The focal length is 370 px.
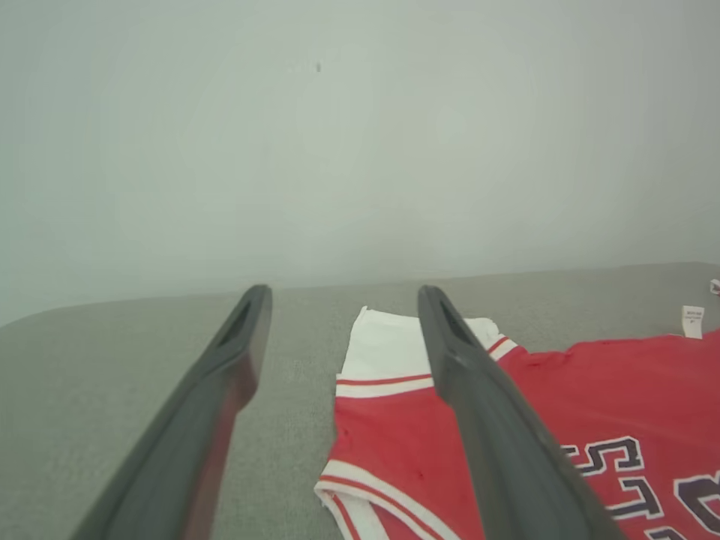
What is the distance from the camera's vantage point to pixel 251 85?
0.488 meters

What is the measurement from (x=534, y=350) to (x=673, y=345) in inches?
5.44

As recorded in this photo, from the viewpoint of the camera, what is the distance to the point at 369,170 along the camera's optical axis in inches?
22.71

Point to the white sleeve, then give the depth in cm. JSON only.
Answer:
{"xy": [392, 349], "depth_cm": 33.0}

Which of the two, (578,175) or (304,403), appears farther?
(578,175)

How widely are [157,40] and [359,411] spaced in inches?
19.69

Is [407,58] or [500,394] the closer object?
[500,394]

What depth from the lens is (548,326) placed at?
0.385 metres

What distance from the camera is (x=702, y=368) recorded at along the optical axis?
33.4cm

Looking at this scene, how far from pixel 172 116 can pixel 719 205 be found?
1.047 meters

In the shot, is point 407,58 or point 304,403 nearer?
point 304,403

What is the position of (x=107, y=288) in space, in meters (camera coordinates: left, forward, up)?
(0.406, 0.553, -0.029)

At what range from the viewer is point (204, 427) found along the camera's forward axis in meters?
0.064

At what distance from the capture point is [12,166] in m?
0.452

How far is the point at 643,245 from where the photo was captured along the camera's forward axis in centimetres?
77.8

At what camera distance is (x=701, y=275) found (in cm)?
53.4

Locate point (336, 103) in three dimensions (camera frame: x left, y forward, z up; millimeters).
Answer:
(34, 524, 236)
